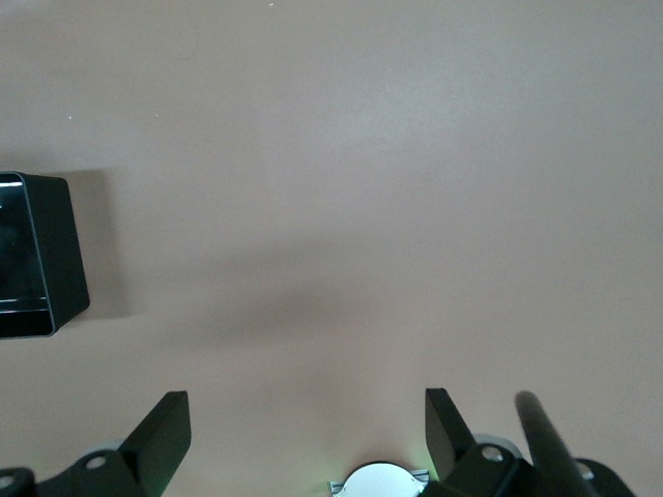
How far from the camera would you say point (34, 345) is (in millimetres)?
703

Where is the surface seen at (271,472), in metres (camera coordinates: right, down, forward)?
(-0.116, 0.414, 0.741)

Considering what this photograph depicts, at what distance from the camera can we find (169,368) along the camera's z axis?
705 millimetres

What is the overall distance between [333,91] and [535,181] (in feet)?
1.130

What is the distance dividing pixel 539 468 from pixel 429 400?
0.138ft

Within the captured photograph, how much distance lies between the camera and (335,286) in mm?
667

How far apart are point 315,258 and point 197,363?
0.933ft

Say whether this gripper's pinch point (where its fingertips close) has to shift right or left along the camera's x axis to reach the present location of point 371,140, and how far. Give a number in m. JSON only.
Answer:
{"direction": "right", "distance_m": 0.068}

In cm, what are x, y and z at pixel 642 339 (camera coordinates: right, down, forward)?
(52.0, 15.0, 66.9)

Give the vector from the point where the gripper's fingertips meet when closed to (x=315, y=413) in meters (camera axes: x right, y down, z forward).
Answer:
(-0.023, 0.233, 0.550)

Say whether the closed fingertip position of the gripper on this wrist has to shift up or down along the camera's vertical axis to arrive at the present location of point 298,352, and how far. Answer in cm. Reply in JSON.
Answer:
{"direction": "down", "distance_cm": 11.7}

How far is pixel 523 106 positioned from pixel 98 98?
2.150 feet

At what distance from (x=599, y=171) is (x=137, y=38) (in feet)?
2.424

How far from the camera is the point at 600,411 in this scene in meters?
0.697

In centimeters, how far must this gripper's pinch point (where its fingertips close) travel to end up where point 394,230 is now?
50.3

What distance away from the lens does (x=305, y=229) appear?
2.134 feet

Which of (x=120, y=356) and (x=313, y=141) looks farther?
(x=120, y=356)

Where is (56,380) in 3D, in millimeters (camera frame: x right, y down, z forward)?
(-501, 235, 716)

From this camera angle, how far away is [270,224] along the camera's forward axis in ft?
2.134

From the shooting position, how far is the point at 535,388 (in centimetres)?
69.3

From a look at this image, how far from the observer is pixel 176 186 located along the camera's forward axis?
2.110ft

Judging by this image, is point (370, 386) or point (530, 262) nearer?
point (530, 262)

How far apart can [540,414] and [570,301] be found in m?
0.614

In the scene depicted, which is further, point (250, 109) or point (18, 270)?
point (18, 270)

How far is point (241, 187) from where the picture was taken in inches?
25.21
